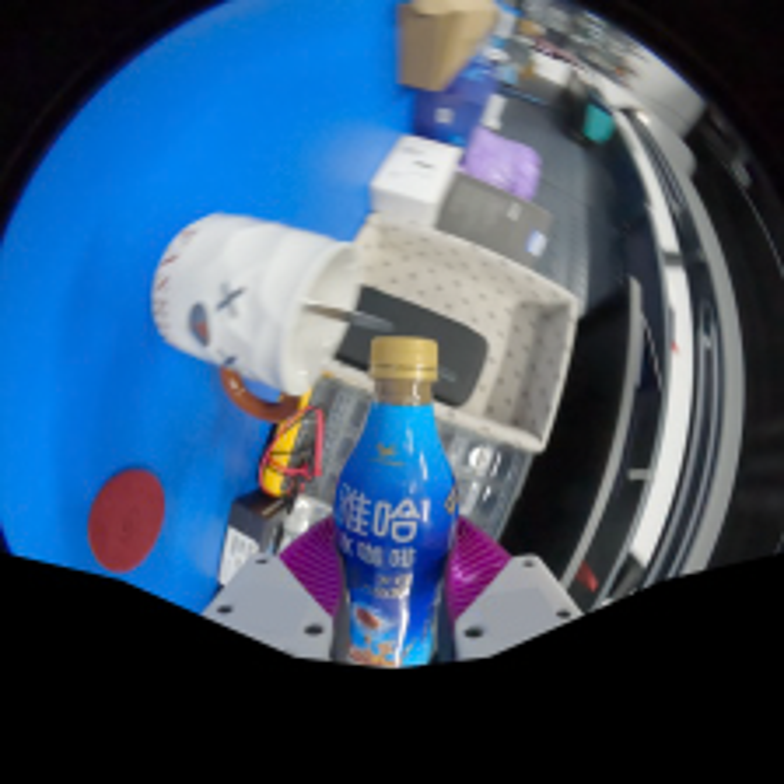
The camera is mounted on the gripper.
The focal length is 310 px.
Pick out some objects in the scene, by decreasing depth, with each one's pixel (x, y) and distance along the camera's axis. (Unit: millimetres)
white fabric basket: [530, 327]; 470 mm
purple bag: [509, 166]; 448 mm
dark gray box: [477, 211]; 444 mm
white box: [414, 180]; 358 mm
yellow multimeter: [292, 435]; 354 mm
dark gray box: [257, 519]; 309 mm

